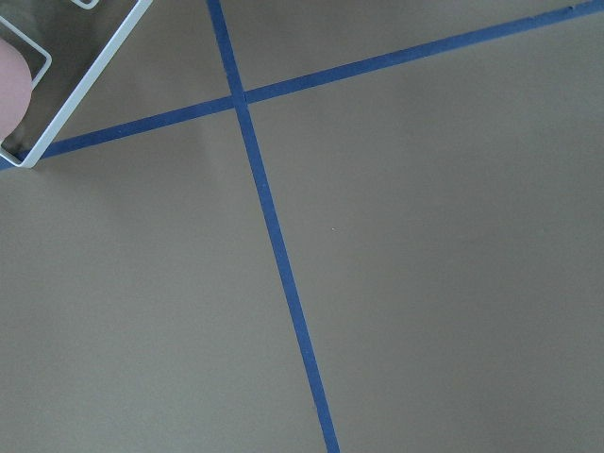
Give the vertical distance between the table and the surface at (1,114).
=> Its height is 7.4 centimeters.
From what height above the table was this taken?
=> The camera is at 34.4 centimeters.
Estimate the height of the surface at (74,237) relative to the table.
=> It's 0.0 centimeters up.
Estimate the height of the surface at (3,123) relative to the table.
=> Its height is 7.1 centimeters.
